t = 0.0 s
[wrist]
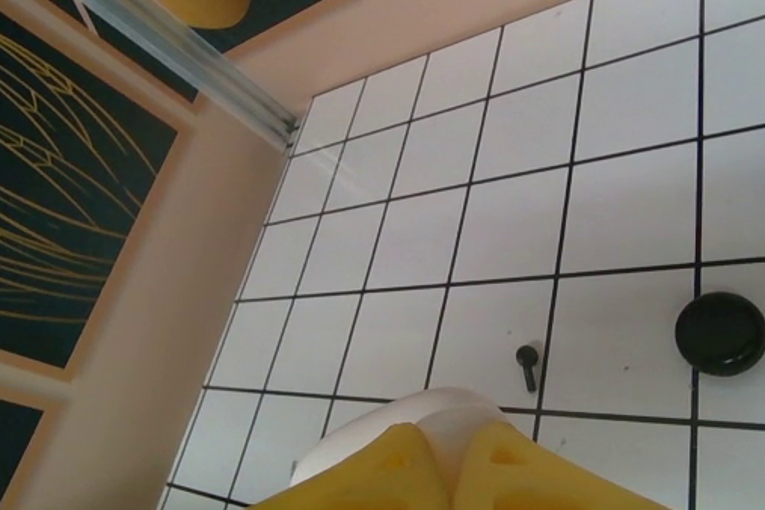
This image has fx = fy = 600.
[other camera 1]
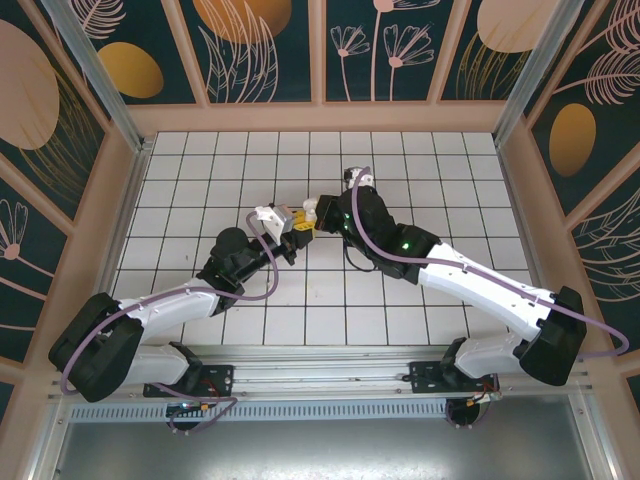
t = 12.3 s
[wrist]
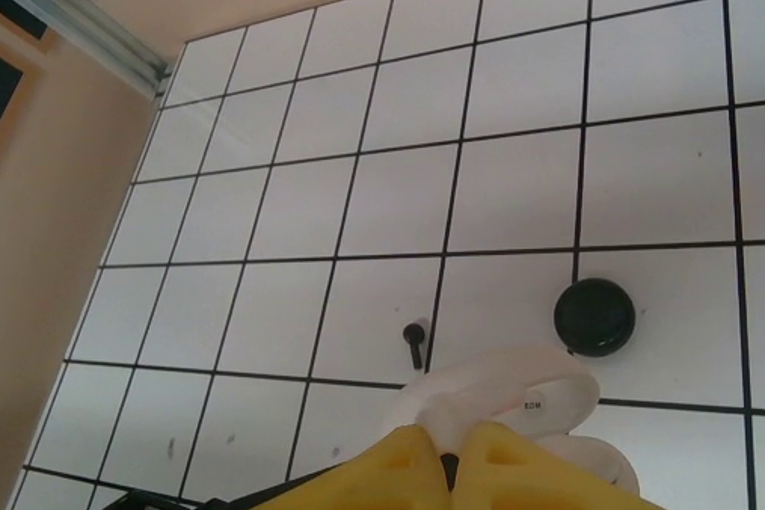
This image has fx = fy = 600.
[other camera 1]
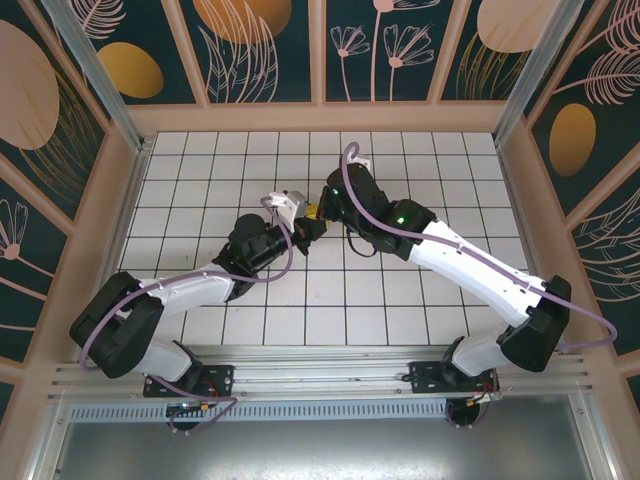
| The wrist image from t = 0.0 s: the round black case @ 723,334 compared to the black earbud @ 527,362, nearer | round black case |
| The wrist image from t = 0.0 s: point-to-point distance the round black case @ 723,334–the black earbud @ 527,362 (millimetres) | 131 |
